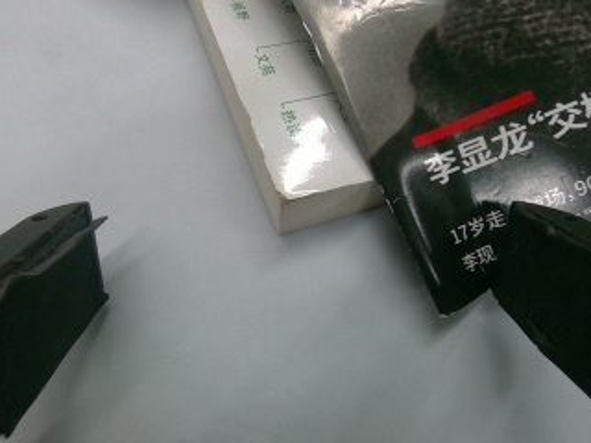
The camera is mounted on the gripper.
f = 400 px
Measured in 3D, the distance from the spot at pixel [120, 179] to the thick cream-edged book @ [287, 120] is 49 millimeters.
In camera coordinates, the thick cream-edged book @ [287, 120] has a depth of 101 millimeters.
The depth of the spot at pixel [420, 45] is 105 millimeters.
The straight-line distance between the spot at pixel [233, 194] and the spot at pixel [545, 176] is 79 millimeters.
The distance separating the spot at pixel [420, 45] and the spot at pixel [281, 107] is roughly 40 millimeters.
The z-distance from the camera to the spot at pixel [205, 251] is 102 millimeters.
